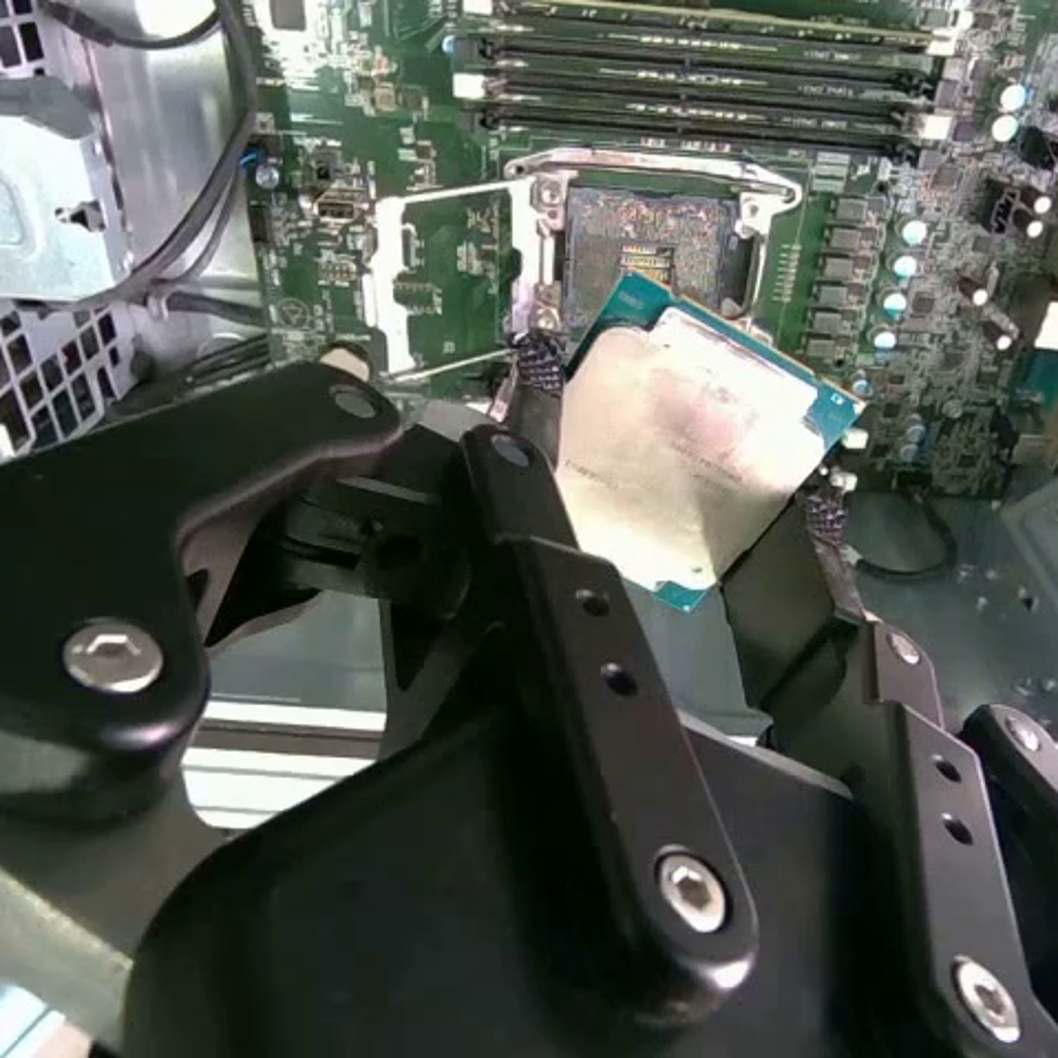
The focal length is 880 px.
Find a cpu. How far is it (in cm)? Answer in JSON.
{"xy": [694, 451], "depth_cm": 14.5}
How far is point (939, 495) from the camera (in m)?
0.37
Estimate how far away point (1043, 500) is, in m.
0.31
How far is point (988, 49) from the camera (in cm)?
27.5
